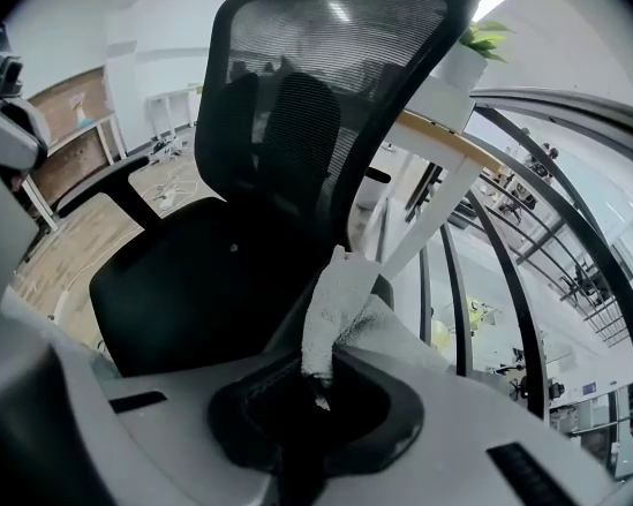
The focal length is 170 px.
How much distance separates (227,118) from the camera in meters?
0.29

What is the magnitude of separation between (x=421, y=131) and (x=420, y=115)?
3.4cm

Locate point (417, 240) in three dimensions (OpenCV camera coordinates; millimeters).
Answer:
(298, -39, 465)

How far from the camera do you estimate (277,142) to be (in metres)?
0.27

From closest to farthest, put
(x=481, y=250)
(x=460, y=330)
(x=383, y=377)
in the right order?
1. (x=383, y=377)
2. (x=460, y=330)
3. (x=481, y=250)

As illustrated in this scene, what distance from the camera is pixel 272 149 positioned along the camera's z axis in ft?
0.93

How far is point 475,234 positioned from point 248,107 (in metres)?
1.82

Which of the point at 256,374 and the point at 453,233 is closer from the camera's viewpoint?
the point at 256,374

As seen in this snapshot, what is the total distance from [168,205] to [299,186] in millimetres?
1321

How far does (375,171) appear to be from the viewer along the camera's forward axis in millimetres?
1208

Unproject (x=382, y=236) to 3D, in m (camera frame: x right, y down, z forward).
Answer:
(0.428, -0.107, 1.083)

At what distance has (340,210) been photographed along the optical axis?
0.28 metres

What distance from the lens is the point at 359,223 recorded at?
48.02 inches

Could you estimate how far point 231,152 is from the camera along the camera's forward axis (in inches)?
13.01

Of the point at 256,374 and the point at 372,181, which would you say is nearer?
the point at 256,374

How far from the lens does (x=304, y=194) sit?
0.30 meters

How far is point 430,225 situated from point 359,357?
457mm

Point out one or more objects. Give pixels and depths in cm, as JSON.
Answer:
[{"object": "cloth", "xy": [334, 308], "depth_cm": 11.1}]
